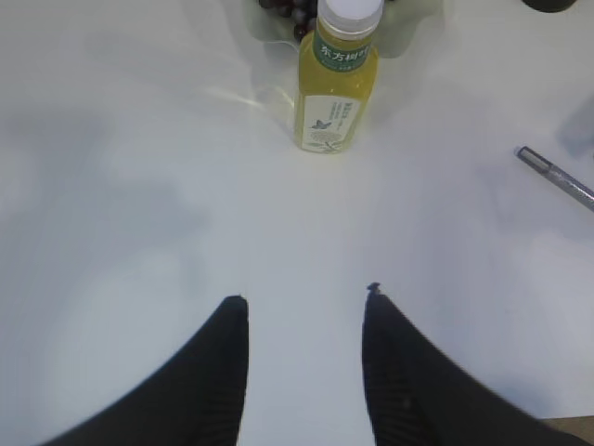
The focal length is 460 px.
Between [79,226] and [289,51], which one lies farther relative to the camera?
[289,51]

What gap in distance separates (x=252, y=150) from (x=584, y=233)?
13.60 inches

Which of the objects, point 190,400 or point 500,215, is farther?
point 500,215

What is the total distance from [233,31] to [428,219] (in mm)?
291

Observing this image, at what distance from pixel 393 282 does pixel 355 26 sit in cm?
25.0

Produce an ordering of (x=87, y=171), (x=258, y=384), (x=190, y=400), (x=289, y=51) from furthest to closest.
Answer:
(x=289, y=51) > (x=87, y=171) > (x=258, y=384) > (x=190, y=400)

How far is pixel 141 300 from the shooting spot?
0.430 metres

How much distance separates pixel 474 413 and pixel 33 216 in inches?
18.46

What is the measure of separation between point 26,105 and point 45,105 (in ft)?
0.061

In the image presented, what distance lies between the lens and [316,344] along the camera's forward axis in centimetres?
42.7

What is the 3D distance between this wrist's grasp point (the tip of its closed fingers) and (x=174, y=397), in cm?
5.2

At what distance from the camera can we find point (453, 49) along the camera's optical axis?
50.8 cm

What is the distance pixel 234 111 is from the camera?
480 mm

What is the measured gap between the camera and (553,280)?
45.1cm

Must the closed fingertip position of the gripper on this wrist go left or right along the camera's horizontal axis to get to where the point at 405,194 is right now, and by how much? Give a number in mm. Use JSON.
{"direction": "right", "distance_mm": 107}

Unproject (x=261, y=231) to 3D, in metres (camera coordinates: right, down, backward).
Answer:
(-0.036, 0.024, -0.450)

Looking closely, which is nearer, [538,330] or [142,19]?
[538,330]

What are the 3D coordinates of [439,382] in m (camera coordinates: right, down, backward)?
(0.024, 0.030, -0.079)

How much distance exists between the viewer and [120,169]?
45.9cm

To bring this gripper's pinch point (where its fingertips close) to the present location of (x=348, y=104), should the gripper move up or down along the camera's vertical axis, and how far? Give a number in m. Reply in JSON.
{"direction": "up", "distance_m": 0.113}

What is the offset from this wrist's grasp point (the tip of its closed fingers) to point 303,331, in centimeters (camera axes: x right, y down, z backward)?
(0.4, 8.4, -30.9)

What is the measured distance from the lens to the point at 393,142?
0.479 meters

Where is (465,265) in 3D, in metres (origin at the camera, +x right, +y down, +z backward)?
(0.165, 0.056, -0.451)

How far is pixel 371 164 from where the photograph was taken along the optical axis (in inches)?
18.59

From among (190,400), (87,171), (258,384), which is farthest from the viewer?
(87,171)

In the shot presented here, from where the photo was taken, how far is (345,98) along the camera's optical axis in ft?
1.154

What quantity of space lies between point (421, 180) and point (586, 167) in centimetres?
17.4
